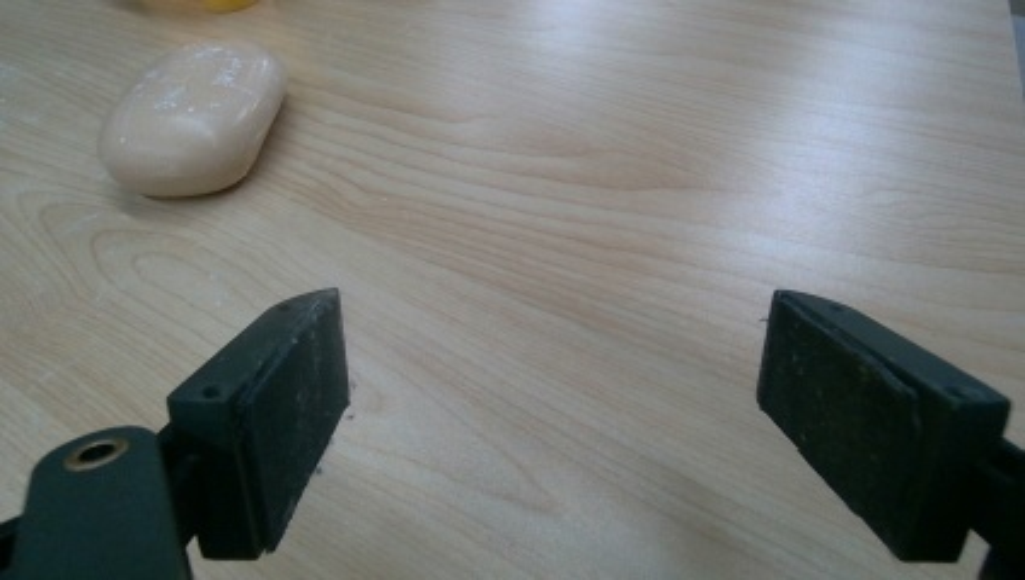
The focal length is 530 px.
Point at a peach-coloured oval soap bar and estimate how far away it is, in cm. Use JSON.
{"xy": [187, 126], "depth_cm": 17.7}
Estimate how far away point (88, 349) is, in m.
0.146
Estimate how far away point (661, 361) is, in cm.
14.1
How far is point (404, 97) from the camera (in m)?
0.236
